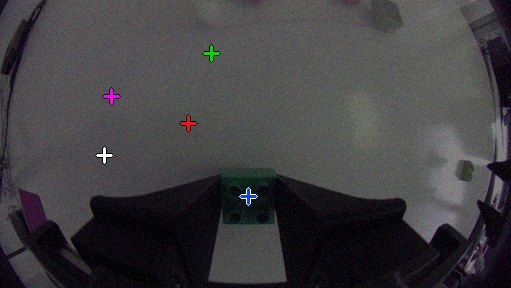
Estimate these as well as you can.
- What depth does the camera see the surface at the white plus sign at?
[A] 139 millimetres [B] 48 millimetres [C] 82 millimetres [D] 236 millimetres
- A
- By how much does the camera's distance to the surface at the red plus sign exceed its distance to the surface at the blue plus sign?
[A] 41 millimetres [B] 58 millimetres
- A
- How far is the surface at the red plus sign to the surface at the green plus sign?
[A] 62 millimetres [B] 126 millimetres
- A
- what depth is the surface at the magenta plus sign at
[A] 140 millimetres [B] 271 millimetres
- A
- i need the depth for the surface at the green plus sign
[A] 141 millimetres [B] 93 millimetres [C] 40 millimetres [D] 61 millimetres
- A
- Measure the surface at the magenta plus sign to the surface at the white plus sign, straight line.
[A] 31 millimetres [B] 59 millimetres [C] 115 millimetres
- B
